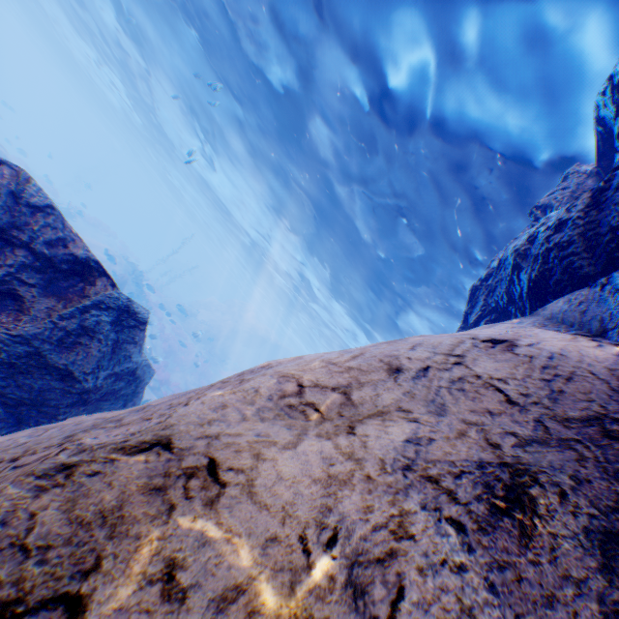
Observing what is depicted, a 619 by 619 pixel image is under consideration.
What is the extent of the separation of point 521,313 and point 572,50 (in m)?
4.32

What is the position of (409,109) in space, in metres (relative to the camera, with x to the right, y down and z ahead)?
(2.42, -4.83, 7.48)

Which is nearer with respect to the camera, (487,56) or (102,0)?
(487,56)

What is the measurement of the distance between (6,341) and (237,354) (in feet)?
124

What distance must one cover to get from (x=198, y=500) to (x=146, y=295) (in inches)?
1119

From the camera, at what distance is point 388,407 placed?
65.1 inches

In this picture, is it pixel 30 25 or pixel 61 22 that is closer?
pixel 61 22

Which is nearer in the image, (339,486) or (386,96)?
(339,486)

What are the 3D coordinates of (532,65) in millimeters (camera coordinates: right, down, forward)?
(3734, -4090, 5184)

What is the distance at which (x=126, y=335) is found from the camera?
4492 mm

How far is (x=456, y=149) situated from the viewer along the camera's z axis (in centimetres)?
728

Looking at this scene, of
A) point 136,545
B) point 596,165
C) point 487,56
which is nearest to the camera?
point 136,545

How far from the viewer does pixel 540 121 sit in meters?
5.64

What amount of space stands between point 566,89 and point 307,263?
1732cm

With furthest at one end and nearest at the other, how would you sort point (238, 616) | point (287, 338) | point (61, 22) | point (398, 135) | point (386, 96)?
point (287, 338)
point (61, 22)
point (398, 135)
point (386, 96)
point (238, 616)

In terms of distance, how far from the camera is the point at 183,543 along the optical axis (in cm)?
104

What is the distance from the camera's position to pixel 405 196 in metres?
9.66

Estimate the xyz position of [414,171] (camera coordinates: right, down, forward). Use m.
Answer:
(2.95, -3.87, 8.70)

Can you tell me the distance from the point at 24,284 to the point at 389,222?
1026 centimetres

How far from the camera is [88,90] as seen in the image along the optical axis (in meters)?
42.0

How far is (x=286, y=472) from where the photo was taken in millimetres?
1271

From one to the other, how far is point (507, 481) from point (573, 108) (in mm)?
6591

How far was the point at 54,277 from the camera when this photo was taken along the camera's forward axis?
3715 millimetres
